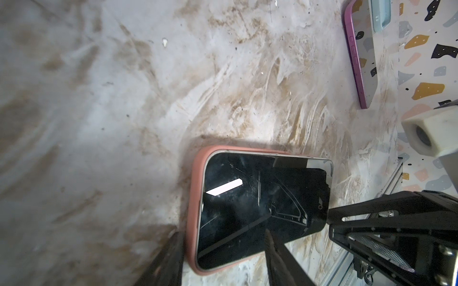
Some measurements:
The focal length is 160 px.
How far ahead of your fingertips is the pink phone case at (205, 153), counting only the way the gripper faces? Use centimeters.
2.1
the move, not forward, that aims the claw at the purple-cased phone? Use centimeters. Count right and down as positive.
[18.0, -13.3]
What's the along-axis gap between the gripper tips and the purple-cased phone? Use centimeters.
19.9
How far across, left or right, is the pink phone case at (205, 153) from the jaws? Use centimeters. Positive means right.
-1.0
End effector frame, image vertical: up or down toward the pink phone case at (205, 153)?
up
